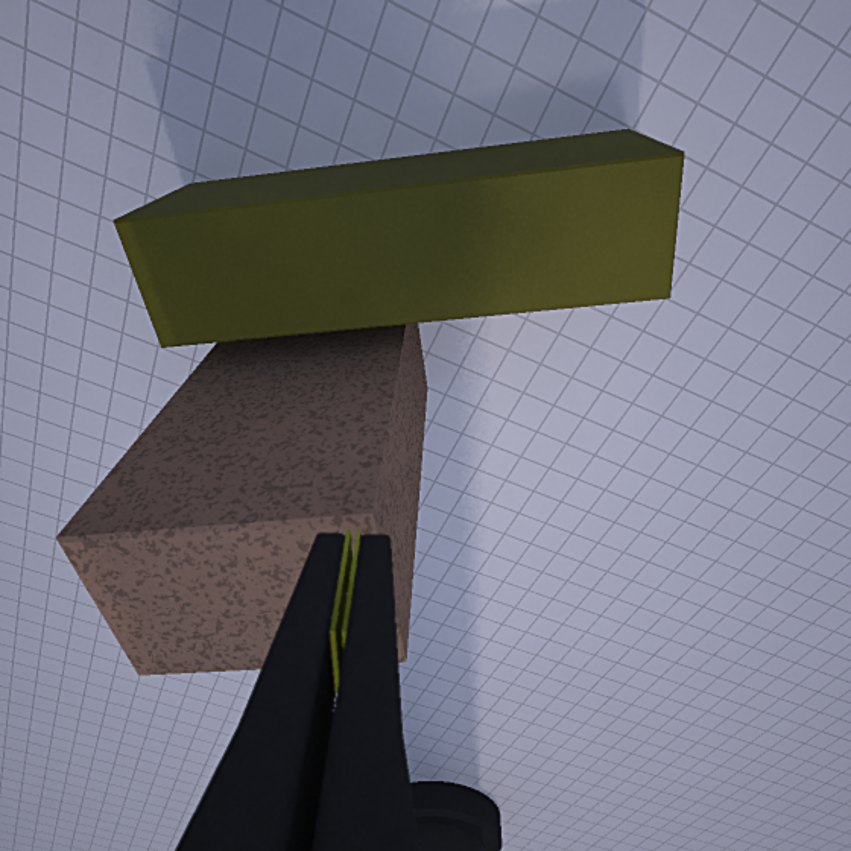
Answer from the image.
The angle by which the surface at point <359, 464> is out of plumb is 0°.
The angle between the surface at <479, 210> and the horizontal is 0°.
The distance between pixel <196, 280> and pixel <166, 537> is 8 centimeters.
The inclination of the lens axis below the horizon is 58°.
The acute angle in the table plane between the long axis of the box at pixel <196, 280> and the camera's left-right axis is 7°.
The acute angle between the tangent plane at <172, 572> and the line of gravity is 90°.
